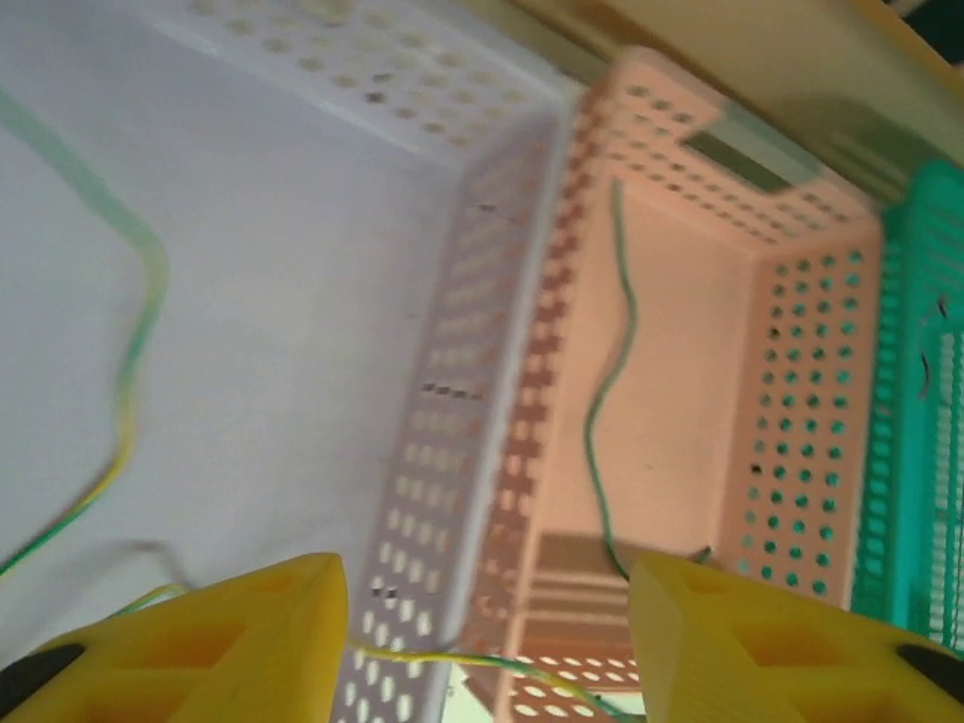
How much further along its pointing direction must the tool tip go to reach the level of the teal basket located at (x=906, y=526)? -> 0.165 m
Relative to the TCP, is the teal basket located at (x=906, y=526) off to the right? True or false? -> true
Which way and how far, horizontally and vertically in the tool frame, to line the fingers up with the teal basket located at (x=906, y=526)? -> right: 0.215 m / down: 0.135 m
